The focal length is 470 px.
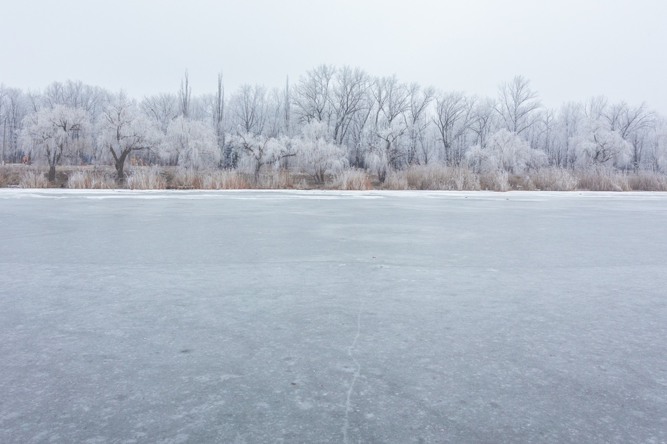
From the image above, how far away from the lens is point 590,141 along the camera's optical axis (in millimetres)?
39250

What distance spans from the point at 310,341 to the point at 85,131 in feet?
91.1

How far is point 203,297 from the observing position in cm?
324

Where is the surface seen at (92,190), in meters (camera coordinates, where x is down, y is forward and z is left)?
(-1.14, 16.89, 8.59)

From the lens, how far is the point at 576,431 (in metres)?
1.61

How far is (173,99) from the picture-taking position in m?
65.1

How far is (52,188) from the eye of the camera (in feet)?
62.7

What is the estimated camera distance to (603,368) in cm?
212

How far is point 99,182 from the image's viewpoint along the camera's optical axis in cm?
2059

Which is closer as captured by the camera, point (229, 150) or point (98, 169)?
point (98, 169)

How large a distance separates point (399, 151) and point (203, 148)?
568 inches

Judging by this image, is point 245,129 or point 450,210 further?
point 245,129

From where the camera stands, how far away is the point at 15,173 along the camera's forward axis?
28000mm

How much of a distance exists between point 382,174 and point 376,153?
61.7 inches

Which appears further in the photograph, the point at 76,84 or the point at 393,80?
the point at 76,84

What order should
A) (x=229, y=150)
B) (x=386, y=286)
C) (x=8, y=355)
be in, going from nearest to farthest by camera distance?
(x=8, y=355) < (x=386, y=286) < (x=229, y=150)

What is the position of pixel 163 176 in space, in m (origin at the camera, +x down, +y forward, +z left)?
(-2.49, 25.67, 9.19)

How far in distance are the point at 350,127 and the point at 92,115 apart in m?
30.0

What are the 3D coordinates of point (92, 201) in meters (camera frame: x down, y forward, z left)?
(-0.54, 12.27, 6.24)

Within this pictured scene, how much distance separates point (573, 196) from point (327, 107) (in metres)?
35.5

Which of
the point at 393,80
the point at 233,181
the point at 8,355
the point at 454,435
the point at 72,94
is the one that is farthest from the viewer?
the point at 72,94

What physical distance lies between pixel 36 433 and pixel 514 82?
58499 mm

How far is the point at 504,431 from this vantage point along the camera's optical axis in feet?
5.30
